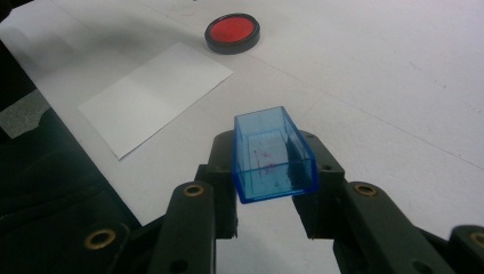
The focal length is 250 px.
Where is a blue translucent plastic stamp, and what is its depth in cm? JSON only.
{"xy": [274, 172], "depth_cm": 7.3}
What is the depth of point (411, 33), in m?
0.28
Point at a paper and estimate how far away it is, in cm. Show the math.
Position in the image: (138, 105)
Edges: (99, 133), (204, 56)
Apparent size = sqrt((204 - 99)**2 + (133 - 56)**2) = 130 px
True size ~ 14.6 cm
Distance from the camera = focal length * true size / apparent size = 250 * 14.6 / 130 = 28.1 cm
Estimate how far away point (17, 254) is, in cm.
17.8
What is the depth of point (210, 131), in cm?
23.5
